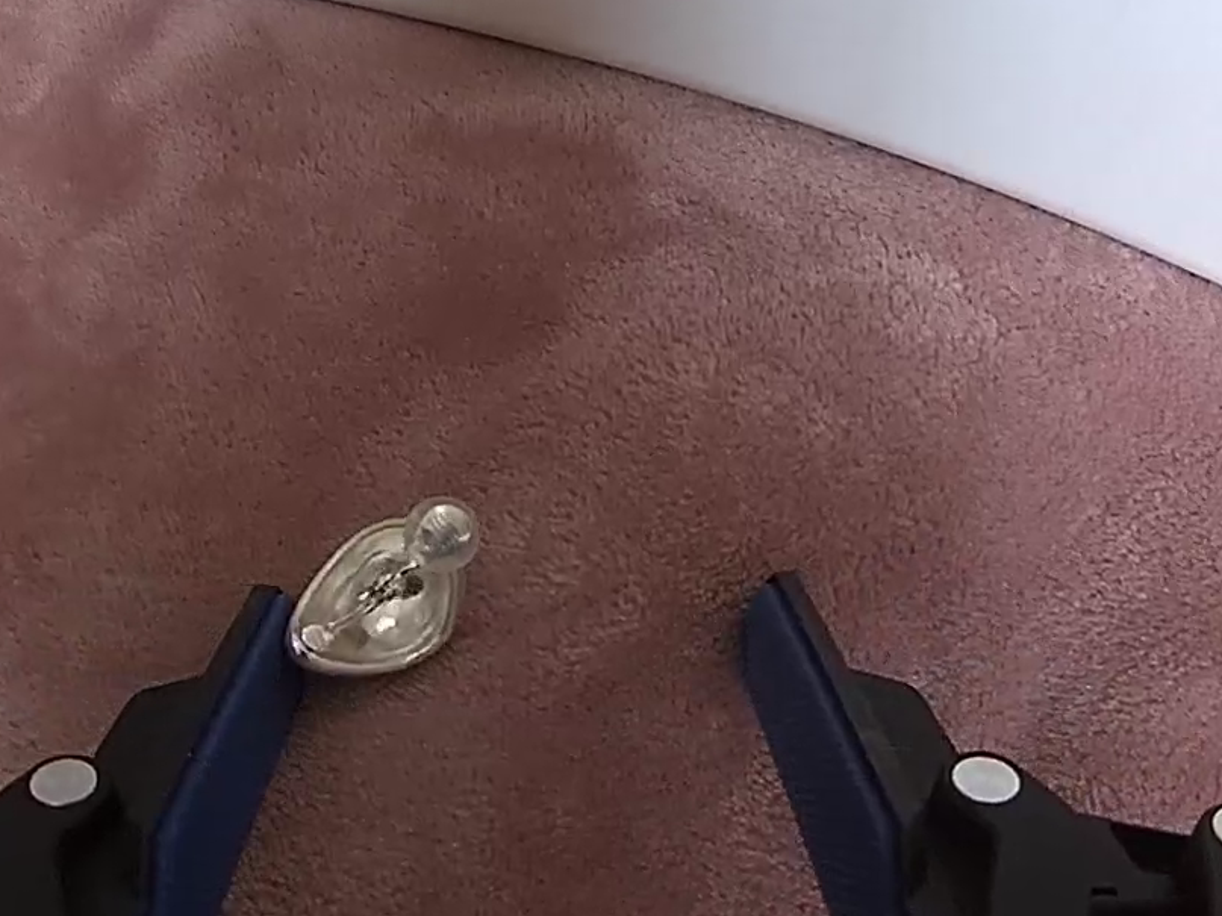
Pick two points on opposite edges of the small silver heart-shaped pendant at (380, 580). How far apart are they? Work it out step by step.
Physical size ~ 1.9 cm
Edges: (353, 534), (427, 658)
Size in pixels = sqrt((427 - 353)**2 + (658 - 534)**2) = 144 px
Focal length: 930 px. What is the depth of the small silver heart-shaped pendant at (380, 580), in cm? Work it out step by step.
Distance from the camera = focal length * physical size / size in pixels = 930 * 1.9 / 144 = 12.3 cm
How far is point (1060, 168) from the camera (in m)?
0.152
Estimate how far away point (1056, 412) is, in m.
0.137
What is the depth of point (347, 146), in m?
0.160
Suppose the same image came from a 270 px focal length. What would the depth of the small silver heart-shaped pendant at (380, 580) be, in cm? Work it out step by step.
Distance from the camera = focal length * physical size / size in pixels = 270 * 1.9 / 144 = 3.6 cm
